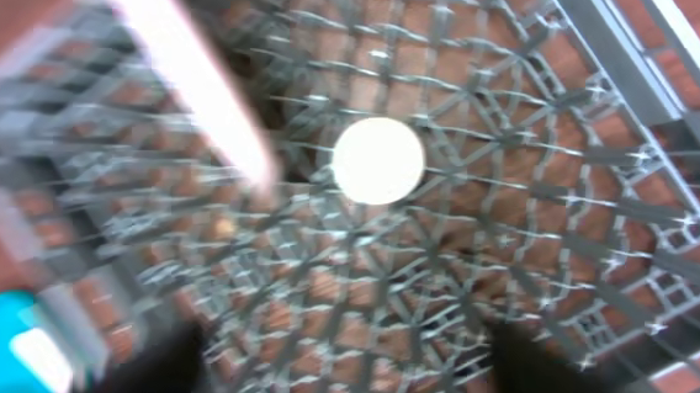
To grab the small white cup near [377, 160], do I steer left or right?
right
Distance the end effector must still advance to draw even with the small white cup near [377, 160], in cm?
17.6
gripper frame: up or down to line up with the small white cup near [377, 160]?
down
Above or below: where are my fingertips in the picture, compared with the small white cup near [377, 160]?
below
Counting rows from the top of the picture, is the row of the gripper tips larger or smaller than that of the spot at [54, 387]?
smaller
